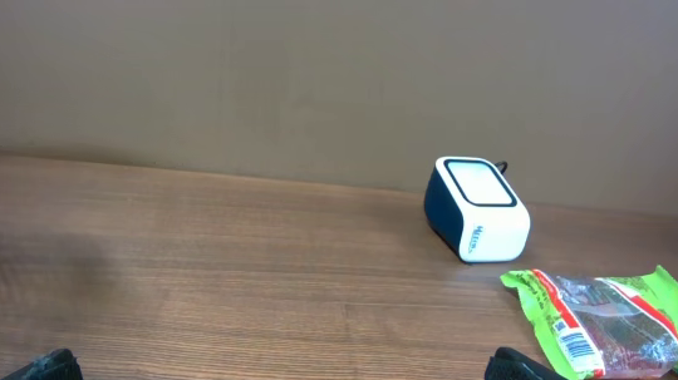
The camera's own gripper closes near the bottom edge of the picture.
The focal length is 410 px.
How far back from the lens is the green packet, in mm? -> approximately 350 mm
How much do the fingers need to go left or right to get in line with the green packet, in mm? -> right by 279 mm
